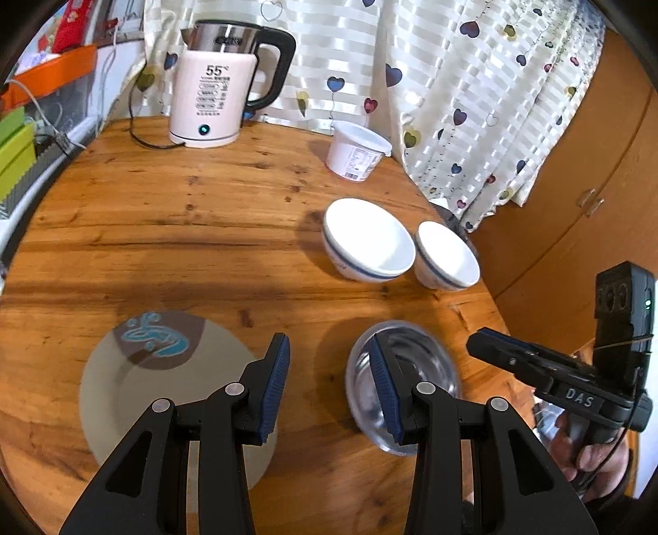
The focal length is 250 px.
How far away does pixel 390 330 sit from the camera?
0.231 meters

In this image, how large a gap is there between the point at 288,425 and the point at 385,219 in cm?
25.2

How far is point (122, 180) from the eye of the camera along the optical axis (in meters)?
0.261

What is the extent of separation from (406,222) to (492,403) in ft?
1.361

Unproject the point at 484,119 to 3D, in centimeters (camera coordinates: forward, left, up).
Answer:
(65.0, -56.8, 56.6)

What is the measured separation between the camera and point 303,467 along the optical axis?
0.162 m

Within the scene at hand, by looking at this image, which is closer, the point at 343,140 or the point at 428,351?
the point at 428,351

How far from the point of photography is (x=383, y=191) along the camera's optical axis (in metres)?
0.489

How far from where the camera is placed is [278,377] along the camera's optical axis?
0.094 m

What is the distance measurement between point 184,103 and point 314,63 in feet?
1.144

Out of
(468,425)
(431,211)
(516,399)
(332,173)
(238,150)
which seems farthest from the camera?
(431,211)

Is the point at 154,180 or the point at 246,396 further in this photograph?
the point at 154,180

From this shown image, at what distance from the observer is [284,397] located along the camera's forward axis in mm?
195

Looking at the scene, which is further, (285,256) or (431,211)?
(431,211)

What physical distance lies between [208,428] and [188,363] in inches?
4.92

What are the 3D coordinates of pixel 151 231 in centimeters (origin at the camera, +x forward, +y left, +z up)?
(23.7, 20.2, 5.1)

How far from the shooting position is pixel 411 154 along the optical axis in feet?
2.356

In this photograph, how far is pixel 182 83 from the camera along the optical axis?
10.64 inches

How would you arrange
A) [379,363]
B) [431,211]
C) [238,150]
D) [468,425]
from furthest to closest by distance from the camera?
[431,211], [238,150], [379,363], [468,425]

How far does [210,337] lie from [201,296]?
0.064 meters

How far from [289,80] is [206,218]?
1.413ft

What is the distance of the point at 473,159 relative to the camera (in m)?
0.785

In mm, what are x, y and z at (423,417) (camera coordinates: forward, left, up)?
(67, -30, -45)
